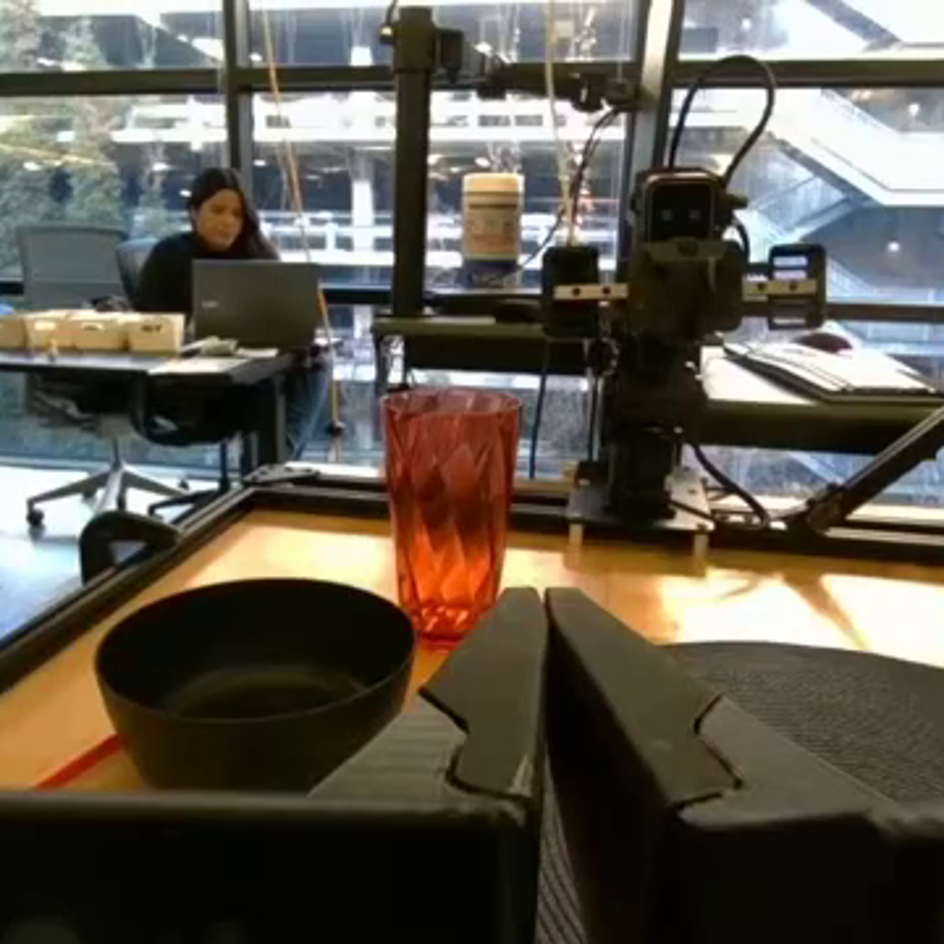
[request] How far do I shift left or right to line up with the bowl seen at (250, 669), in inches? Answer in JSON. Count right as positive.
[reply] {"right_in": -4.8}
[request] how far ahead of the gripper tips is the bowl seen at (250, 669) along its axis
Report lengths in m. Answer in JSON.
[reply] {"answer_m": 0.325}
